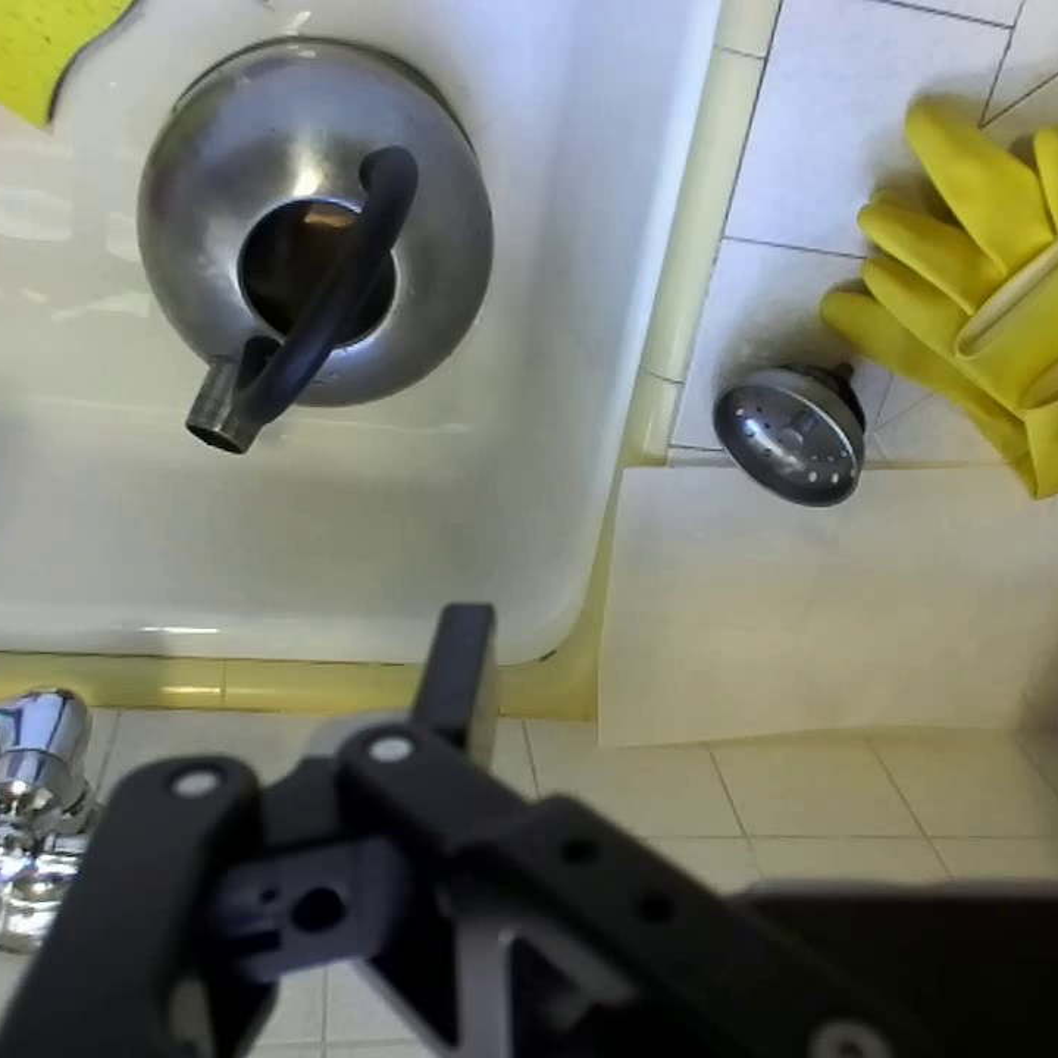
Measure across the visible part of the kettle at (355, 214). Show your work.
Physical size ≈ 18.1 cm
Opposite edges: (147, 276), (481, 177)
Apparent size = sqrt((481 - 147)^2 + (276 - 177)^2) = 348 px
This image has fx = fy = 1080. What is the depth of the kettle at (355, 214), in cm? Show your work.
Depth = focal length * physical size / apparent size = 1080 * 18.1 / 348 = 56.2 cm
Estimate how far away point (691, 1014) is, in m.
0.072
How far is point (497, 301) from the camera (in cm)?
66.3
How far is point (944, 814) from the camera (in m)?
0.632
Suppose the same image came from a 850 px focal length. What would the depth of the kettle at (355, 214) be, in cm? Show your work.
Depth = focal length * physical size / apparent size = 850 * 18.1 / 348 = 44.2 cm
